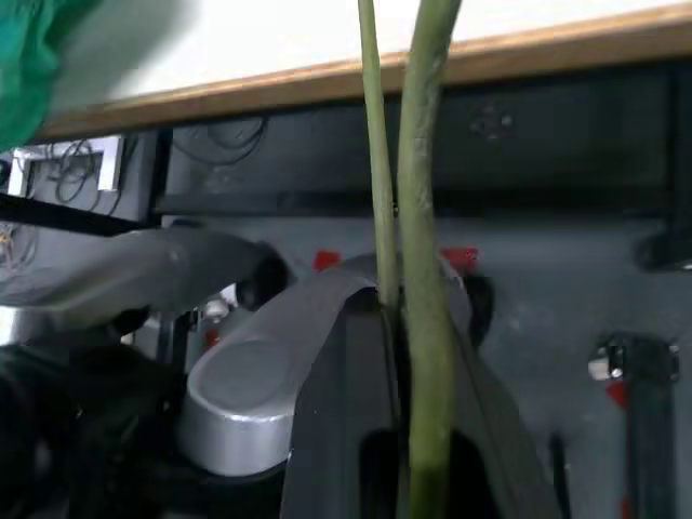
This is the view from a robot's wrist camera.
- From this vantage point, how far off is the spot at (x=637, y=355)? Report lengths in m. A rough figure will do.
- Roughly 0.66 meters.
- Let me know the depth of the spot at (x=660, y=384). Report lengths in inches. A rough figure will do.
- Its depth is about 25 inches.
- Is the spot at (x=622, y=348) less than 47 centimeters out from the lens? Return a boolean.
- false
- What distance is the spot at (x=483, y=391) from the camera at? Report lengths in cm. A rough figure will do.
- About 7 centimeters from the camera.
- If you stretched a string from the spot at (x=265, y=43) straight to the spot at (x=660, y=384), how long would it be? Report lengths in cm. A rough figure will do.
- Approximately 74 centimeters.
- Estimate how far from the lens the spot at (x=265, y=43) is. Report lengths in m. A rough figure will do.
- Estimated at 0.20 meters.
